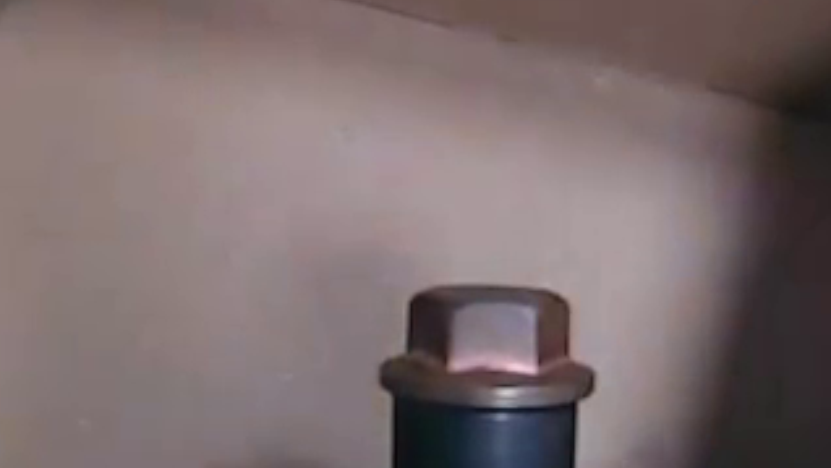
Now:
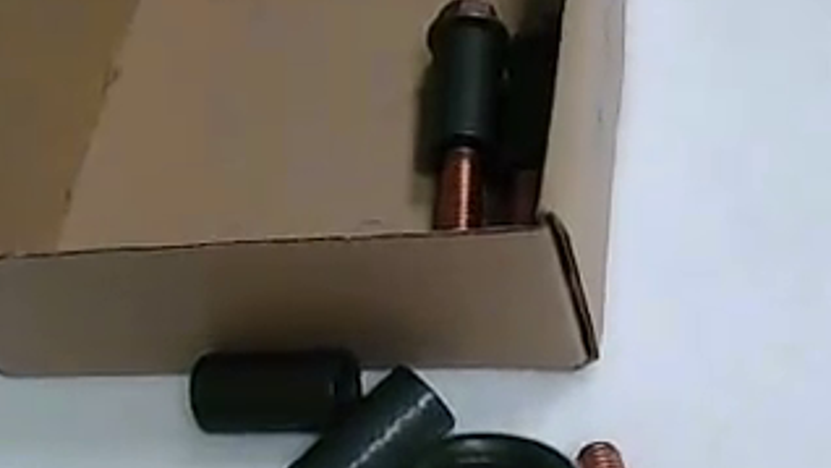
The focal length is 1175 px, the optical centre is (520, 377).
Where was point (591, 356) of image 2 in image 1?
out of view
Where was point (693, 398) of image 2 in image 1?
out of view
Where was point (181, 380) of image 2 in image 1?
out of view
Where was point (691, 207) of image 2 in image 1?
out of view
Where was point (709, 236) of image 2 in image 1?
out of view
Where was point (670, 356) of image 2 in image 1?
out of view
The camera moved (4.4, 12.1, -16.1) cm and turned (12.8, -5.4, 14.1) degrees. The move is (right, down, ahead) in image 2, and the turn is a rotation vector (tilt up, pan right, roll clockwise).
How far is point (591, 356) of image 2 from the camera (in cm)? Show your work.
Match in image 1: out of view, so can't triangulate
Depth ~ 25.7 cm
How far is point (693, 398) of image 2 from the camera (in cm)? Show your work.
Match in image 1: out of view, so can't triangulate
Depth ~ 25.1 cm
